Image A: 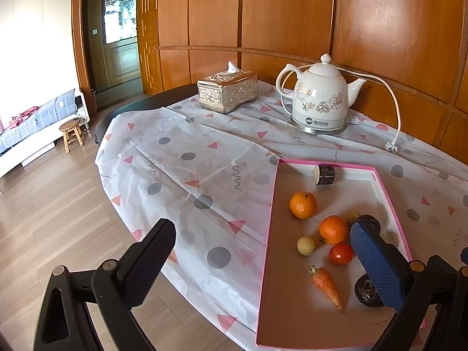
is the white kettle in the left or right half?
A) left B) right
B)
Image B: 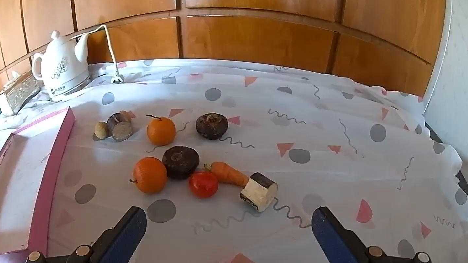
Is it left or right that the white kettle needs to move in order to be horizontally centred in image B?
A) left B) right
B)
